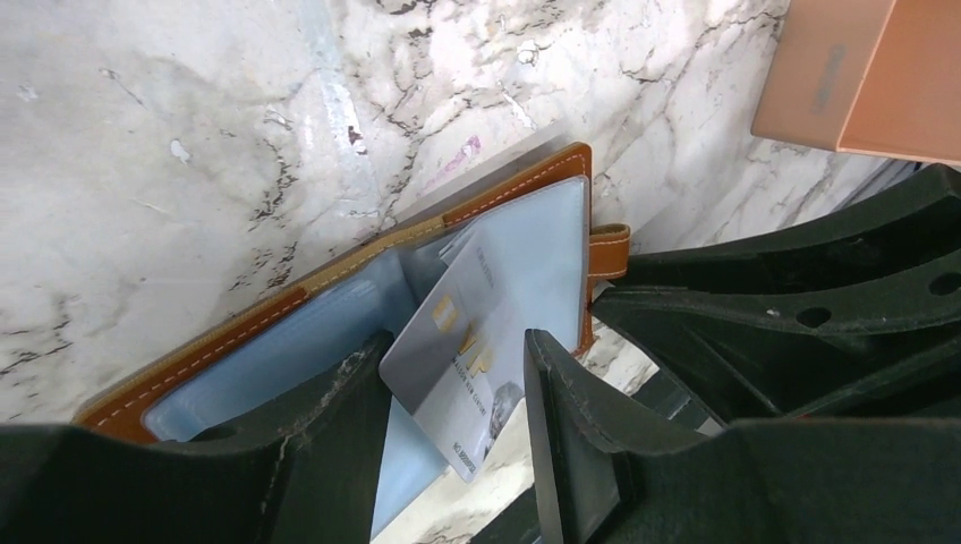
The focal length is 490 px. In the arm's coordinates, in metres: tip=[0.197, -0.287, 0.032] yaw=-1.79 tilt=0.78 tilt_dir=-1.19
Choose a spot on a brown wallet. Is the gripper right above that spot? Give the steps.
Brown wallet: at (111, 414)
Going straight down, the gripper lands at: (460, 339)
Offset right in the image ≈ -0.085 m
Offset up in the image ≈ 0.007 m (measured in the arm's xy plane; from this camera angle, the point appears below the landing spot)
Image right, in the arm's axes = (cos(yaw), sin(yaw)) = (cos(-1.79), sin(-1.79)) = (-0.217, -0.976)
Image up, in the arm's axes = (-sin(yaw), cos(yaw)) = (0.976, -0.217)
Move = offset right × image right + offset up × image up = -0.085 × (-0.217, -0.976) + 0.007 × (0.976, -0.217) = (0.025, 0.081) m
New position = tip + move = (0.197, -0.287) + (0.025, 0.081) = (0.222, -0.206) m
Length of the move = √(0.025² + 0.081²) = 0.085 m
Lined up (within 0.02 m)? 0.085 ≥ 0.02, so no
